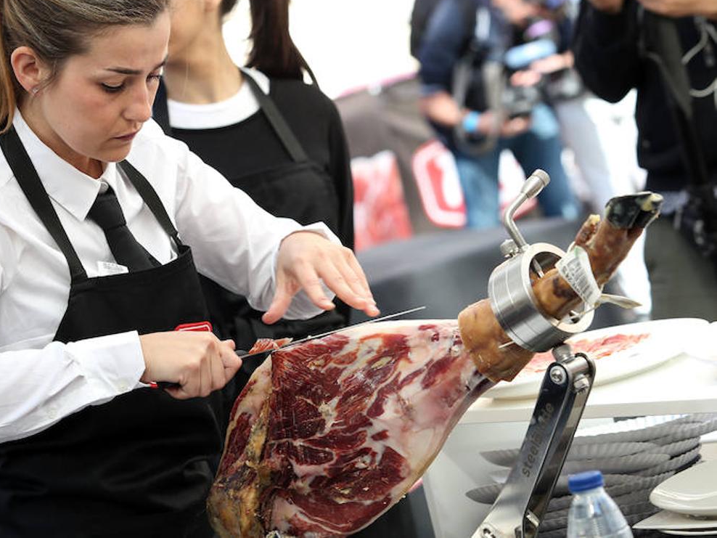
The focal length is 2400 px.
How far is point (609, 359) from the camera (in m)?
2.559
